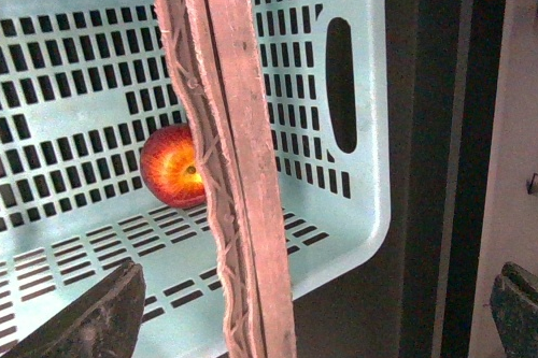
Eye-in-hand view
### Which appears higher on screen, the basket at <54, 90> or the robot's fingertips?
The basket at <54, 90>.

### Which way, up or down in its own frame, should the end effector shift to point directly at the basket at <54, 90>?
Down.

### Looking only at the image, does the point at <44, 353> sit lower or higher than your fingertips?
Lower.

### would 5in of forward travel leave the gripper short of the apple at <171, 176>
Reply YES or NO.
YES.

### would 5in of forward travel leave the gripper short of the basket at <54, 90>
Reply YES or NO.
YES.

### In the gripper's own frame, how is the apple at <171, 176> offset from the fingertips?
Left: 10.8cm, down: 12.6cm, forward: 26.7cm.

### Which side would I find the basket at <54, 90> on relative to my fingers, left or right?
Left.

